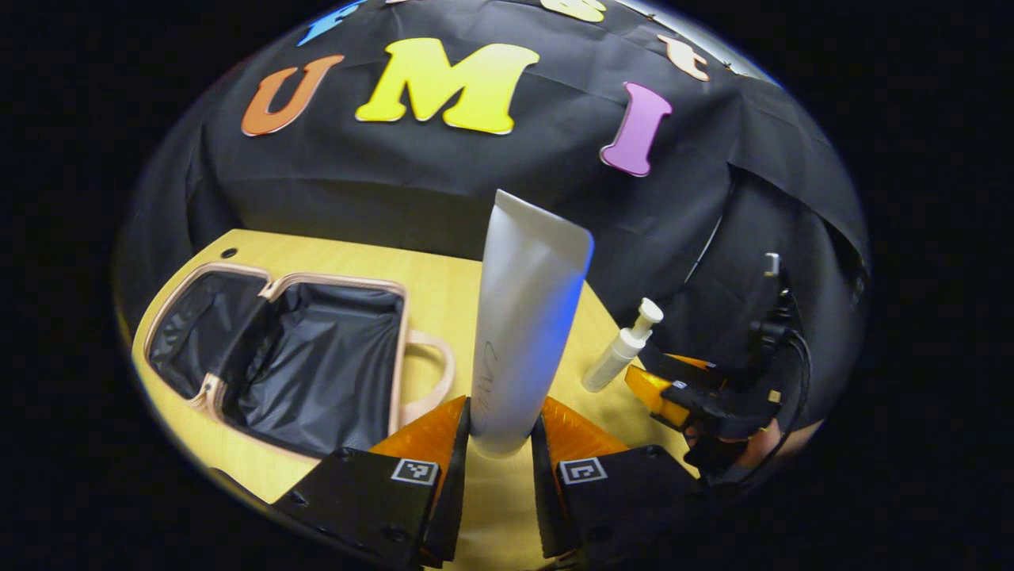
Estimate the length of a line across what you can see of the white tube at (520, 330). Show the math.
Actual size ~ 3.0 cm
Edges: (478, 319), (565, 342)
Size in the image = sqrt((565 - 478)**2 + (342 - 319)**2) = 90 px
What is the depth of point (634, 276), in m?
0.679
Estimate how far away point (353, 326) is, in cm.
32.2
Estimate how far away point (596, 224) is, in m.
0.573
